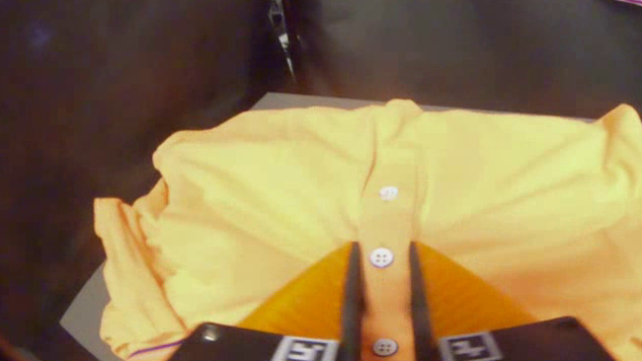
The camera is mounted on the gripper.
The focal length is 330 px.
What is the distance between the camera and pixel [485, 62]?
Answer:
42.7 cm
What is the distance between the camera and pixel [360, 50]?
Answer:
47.8 cm
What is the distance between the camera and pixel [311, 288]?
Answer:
12.0 cm
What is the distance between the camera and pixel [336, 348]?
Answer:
7.7 cm
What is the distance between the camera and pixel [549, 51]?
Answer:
36.4 cm
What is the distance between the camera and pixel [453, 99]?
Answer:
49.8 cm
